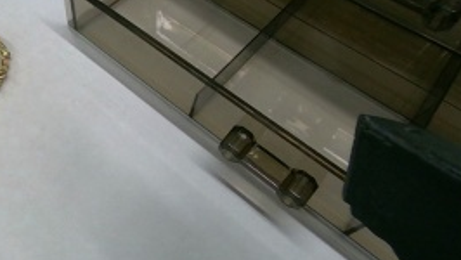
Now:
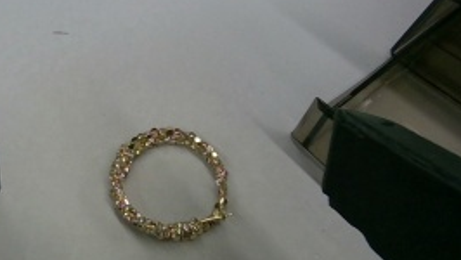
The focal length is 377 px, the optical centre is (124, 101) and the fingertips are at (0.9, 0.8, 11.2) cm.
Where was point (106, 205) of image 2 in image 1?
out of view
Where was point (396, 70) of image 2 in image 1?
out of view
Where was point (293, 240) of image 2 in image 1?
[59, 93]
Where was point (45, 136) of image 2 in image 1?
out of view
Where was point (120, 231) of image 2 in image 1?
out of view
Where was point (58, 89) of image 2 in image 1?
out of view
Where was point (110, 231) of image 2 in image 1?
out of view
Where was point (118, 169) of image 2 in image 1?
out of view
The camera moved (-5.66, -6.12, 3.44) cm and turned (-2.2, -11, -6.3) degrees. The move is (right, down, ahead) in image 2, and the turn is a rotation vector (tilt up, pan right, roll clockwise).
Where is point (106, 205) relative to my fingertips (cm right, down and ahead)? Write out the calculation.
Match in image 1: out of view, so can't triangulate
Depth ≈ 14.6 cm
Right of the camera = (x - centre x) * depth / focal length = (106 - 124) * 14.6 / 377 = -0.7 cm
Down from the camera = (y - centre y) * depth / focal length = (205 - 101) * 14.6 / 377 = 4.0 cm
Offset = (right, down, depth) - fingertips = (-0.7, 4.0, 14.6) - (0.9, 0.8, 11.2) = (-1.6, 3.2, 3.4) cm
Would closing now pinch that exact spot? no
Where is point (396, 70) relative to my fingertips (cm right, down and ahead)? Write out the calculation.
Match in image 1: out of view, so can't triangulate
Depth ≈ 16.9 cm
Right of the camera = (x - centre x) * depth / focal length = (396 - 124) * 16.9 / 377 = 12.2 cm
Down from the camera = (y - centre y) * depth / focal length = (70 - 101) * 16.9 / 377 = -1.4 cm
Offset = (right, down, depth) - fingertips = (12.2, -1.4, 16.9) - (0.9, 0.8, 11.2) = (11.3, -2.2, 5.7) cm
Would closing now pinch that exact spot? no
